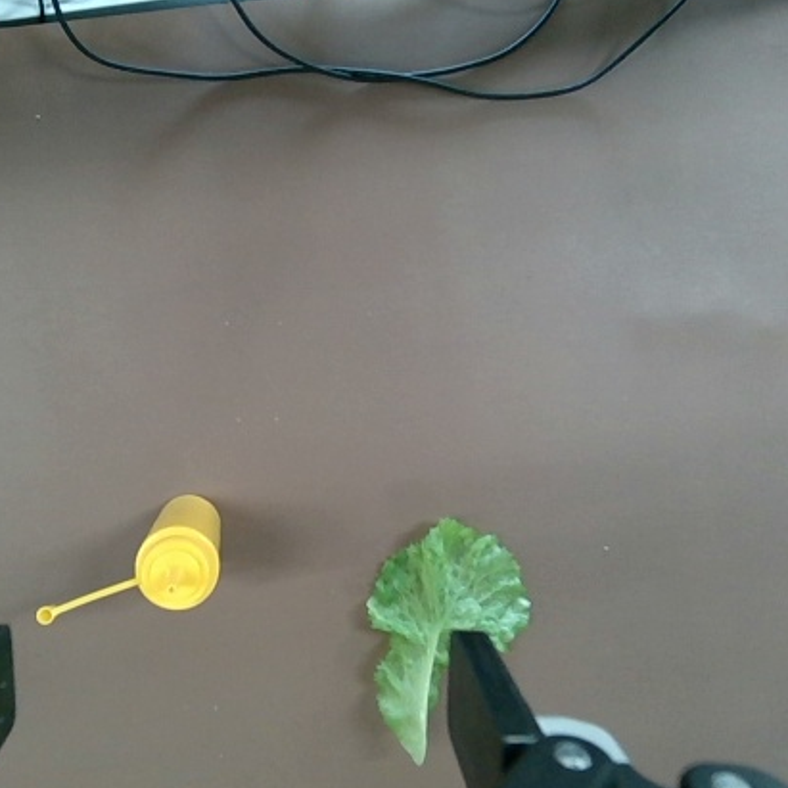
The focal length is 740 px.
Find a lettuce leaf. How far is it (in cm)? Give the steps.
Location: (455, 579)
Edge pixels: (378, 695), (498, 538)
Apparent size = √((498 - 378)² + (695 - 538)²) = 198 px
Physical size ≈ 14.8 cm
Distance from the camera = focal length × physical size / apparent size = 740 × 14.8 / 198 = 55.3 cm
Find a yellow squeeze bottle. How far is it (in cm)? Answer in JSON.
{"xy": [177, 570], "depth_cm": 41.1}
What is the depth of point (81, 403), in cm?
55.9
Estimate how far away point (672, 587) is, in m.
0.585
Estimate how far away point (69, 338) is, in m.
0.560
